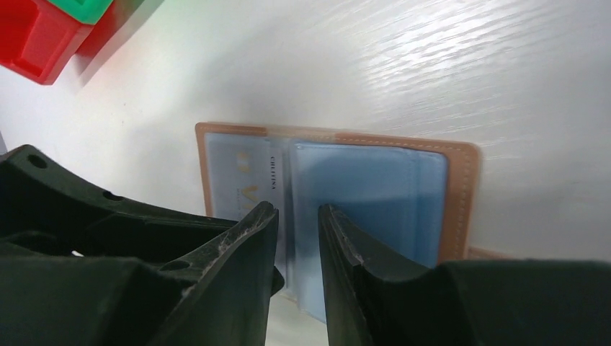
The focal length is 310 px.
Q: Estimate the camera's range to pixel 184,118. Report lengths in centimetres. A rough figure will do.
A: 21 centimetres
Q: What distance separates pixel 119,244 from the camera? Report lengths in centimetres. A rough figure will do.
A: 15 centimetres
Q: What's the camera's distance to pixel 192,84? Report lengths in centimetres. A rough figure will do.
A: 20 centimetres
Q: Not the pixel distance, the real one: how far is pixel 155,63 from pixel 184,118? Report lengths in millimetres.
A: 46 millimetres
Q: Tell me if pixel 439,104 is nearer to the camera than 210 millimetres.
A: yes
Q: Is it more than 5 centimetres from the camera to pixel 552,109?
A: yes
